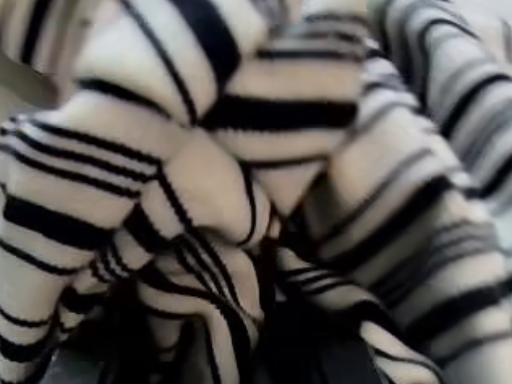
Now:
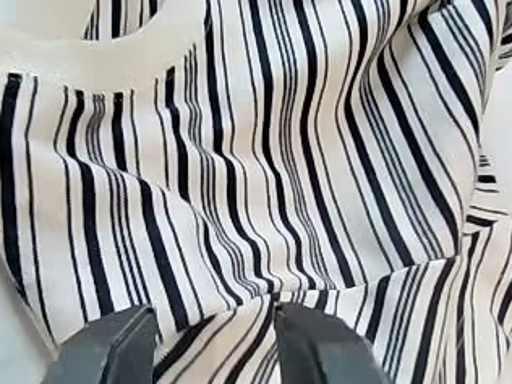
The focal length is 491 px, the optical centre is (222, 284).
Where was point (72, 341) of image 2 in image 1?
on the gripper
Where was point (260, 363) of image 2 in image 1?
out of view
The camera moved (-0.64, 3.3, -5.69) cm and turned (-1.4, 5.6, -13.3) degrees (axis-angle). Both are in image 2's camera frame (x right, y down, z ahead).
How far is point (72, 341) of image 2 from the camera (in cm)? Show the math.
Match in image 1: it moves with the camera, so can't triangulate
Depth ~ 8.1 cm
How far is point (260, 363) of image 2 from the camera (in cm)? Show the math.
Match in image 1: out of view, so can't triangulate
Depth ~ 15.2 cm
